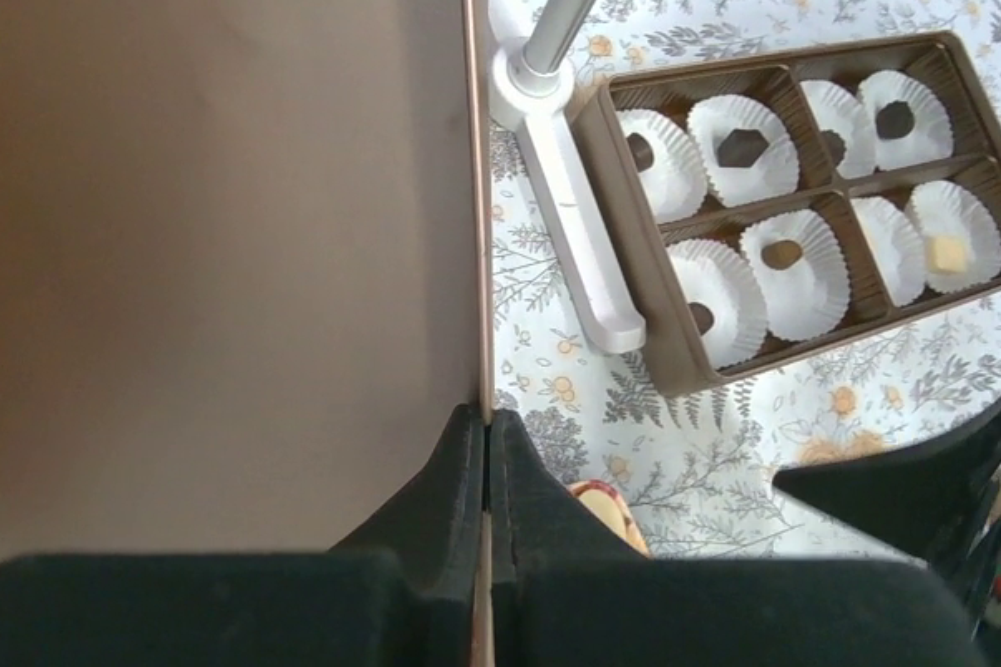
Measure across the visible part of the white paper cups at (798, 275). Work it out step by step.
Physical span ≈ 6.1 cm
Opposite edges: (760, 288), (843, 260)
Span in the image = sqrt((843 - 760)^2 + (288 - 260)^2) = 88 px
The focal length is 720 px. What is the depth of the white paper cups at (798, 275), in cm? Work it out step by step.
Distance = focal length * physical span / span in the image = 720 * 6.1 / 88 = 49.9 cm
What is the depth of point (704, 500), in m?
0.448
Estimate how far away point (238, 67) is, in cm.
16.1
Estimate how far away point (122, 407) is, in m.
0.187
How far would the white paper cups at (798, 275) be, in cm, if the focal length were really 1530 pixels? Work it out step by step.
Distance = focal length * physical span / span in the image = 1530 * 6.1 / 88 = 106.1 cm
